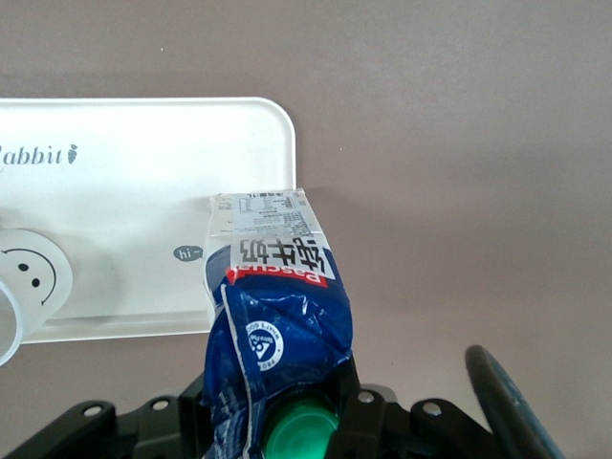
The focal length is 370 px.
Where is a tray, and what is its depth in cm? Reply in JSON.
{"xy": [113, 177], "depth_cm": 32.5}
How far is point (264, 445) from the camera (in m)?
0.111
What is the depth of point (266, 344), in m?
0.120
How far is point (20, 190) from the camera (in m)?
0.320
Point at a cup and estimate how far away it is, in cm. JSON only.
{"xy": [34, 267], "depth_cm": 29.8}
